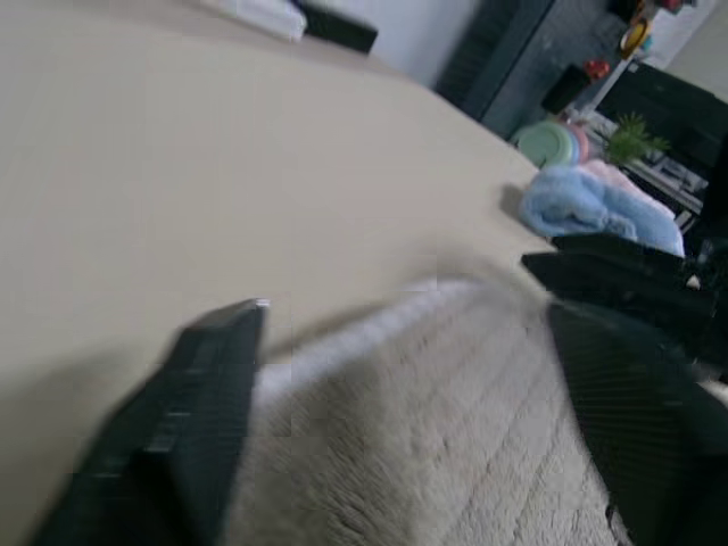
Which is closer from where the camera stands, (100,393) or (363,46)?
(100,393)

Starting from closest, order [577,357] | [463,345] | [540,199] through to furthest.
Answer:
[577,357] < [463,345] < [540,199]

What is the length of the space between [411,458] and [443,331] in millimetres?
76

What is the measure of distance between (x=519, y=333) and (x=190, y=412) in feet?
0.664

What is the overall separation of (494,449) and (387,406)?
0.146ft

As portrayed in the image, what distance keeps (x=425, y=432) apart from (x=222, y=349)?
3.72 inches

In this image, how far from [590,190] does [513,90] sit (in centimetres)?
69.2

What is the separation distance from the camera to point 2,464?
91 millimetres

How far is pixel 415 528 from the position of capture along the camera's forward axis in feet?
0.393

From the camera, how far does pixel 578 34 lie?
3.487ft

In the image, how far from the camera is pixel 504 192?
452mm

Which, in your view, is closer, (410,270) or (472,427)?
(472,427)

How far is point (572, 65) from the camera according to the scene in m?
1.128

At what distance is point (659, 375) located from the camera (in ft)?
0.225

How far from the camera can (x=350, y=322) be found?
17.8cm

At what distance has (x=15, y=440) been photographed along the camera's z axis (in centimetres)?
9.5

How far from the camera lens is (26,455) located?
9.4cm

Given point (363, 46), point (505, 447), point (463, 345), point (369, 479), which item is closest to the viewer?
point (369, 479)

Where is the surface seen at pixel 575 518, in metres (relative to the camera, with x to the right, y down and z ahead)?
(0.073, 0.085, 0.153)

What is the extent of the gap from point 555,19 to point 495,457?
1.053 metres

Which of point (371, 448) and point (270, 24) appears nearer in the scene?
point (371, 448)

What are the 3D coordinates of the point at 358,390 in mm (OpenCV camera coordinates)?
(-2, 40, 150)

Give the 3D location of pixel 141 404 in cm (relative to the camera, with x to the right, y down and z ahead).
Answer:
(-3.3, 2.0, 6.6)
